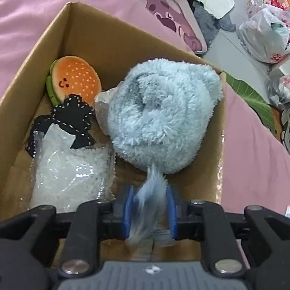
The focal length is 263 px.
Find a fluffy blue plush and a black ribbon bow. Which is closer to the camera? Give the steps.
Fluffy blue plush: at (162, 115), depth ~ 17.3 cm
Black ribbon bow: at (70, 121), depth ~ 21.2 cm
Compare the depths: 17.3 < 21.2
Closer: fluffy blue plush
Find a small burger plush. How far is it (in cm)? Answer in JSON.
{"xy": [76, 81], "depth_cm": 22.1}
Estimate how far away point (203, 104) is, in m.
0.18
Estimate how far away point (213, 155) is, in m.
0.19
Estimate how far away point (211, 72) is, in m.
0.20
